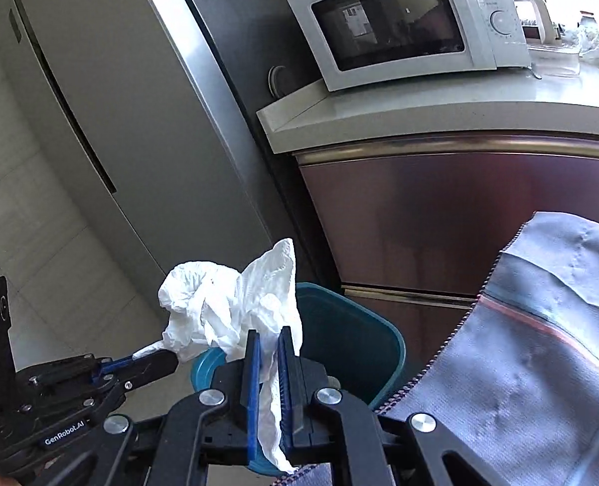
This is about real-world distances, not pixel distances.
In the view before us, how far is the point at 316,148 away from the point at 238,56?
23.7cm

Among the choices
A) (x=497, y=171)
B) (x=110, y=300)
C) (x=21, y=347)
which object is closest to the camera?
(x=497, y=171)

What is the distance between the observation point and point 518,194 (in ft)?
1.21

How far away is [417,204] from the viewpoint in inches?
18.88

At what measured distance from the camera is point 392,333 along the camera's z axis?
10.31 inches

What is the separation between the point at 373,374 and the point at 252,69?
1.833ft

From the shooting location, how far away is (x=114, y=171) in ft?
2.17

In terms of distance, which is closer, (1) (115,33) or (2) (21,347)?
(1) (115,33)

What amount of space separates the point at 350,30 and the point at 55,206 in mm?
1103

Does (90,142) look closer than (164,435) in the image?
No

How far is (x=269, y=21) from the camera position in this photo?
0.57 meters

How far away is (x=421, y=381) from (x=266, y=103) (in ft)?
1.80

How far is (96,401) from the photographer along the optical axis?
4.71 inches

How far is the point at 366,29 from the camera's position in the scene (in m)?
0.50

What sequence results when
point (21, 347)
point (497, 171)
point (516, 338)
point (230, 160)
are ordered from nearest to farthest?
point (516, 338)
point (497, 171)
point (230, 160)
point (21, 347)

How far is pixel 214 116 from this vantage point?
17.87 inches

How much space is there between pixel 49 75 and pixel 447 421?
1.02 metres

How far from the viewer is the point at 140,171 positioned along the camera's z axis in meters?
0.61

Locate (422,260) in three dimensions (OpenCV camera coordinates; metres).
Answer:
(0.232, 0.030, 0.544)

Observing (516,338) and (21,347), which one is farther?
(21,347)

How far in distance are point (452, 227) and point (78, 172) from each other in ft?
3.27

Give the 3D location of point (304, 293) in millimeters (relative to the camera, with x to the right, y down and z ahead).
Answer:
(6, 62, 373)

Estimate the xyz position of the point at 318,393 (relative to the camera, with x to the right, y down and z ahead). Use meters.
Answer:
(0.006, 0.041, 0.078)
